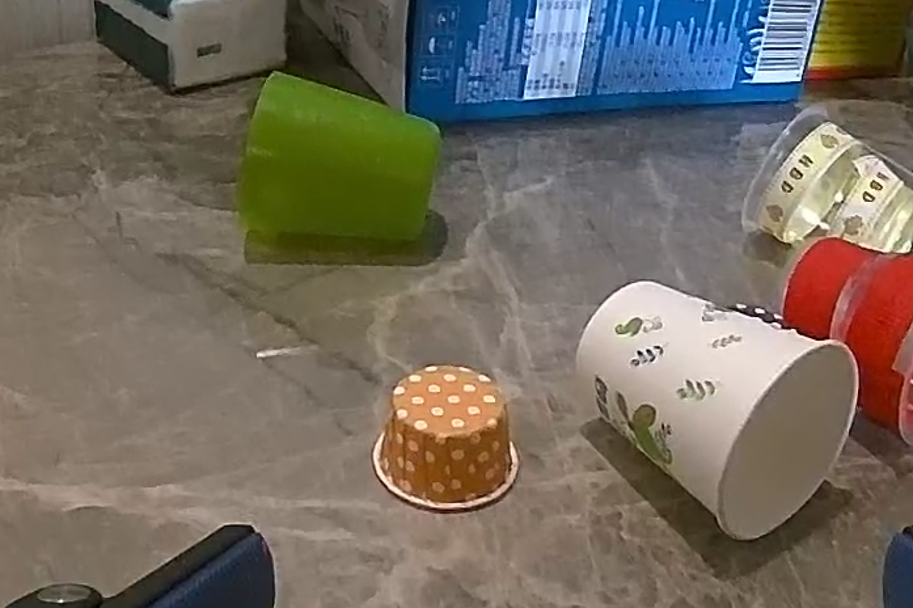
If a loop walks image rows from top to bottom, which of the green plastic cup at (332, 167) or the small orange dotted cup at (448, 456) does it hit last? the small orange dotted cup
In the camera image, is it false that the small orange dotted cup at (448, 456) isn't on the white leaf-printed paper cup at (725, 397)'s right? no
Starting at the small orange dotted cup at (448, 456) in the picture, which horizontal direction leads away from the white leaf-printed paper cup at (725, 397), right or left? left
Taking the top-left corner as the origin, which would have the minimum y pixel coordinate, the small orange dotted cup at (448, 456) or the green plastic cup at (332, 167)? the green plastic cup
